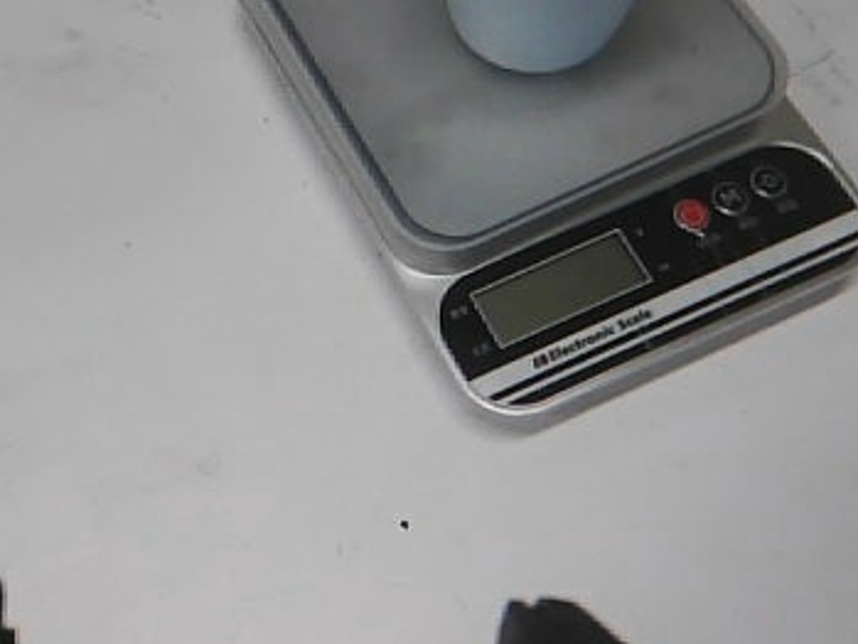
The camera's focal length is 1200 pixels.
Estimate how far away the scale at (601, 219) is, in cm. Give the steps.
Real span: about 14.5 cm
Opposite edges: (364, 208), (738, 0)
Span in pixels = sqrt((738 - 364)^2 + (208 - 0)^2) = 428 px
Distance = focal length * real span / span in pixels = 1200 * 14.5 / 428 = 40.7 cm
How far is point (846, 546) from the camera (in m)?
0.366
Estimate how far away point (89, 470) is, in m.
0.384
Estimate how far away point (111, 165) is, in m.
0.429
